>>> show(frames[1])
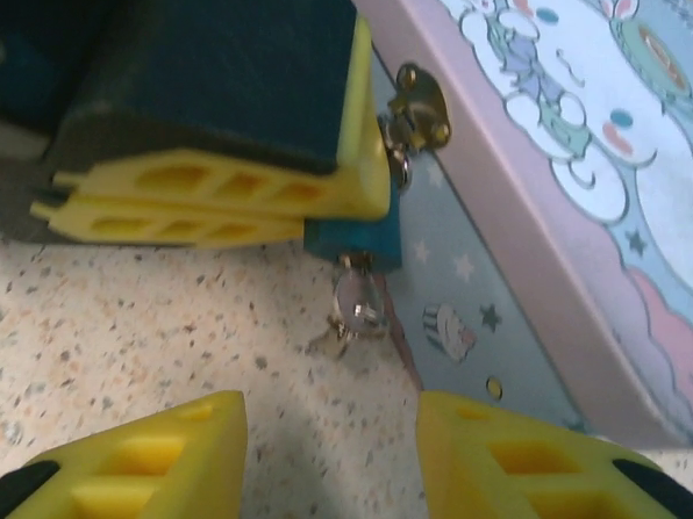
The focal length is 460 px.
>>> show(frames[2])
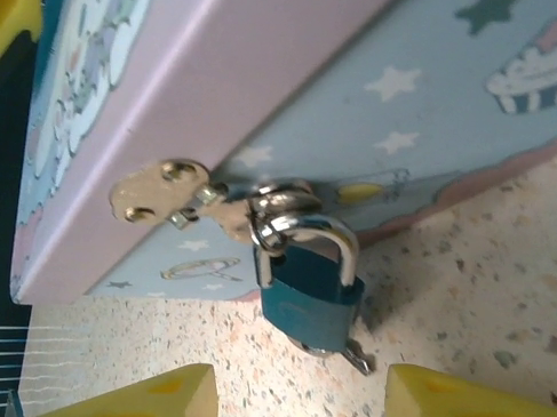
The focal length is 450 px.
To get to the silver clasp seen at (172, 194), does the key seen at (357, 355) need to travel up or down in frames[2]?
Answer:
Up.
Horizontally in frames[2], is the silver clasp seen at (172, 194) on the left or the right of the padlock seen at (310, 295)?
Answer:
Left.
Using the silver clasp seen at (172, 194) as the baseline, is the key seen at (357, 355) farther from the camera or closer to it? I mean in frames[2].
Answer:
Farther.
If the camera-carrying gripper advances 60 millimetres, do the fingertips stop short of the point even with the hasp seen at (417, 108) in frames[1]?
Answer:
Nope.
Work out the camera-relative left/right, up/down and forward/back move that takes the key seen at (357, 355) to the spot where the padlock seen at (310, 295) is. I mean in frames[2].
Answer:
14 millimetres left, then 21 millimetres up, then 30 millimetres back.
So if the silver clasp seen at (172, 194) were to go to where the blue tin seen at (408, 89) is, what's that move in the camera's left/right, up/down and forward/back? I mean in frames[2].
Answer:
34 millimetres right, then 13 millimetres up, then 13 millimetres back.
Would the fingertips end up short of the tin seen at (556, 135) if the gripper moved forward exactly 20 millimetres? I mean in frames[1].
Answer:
Yep.
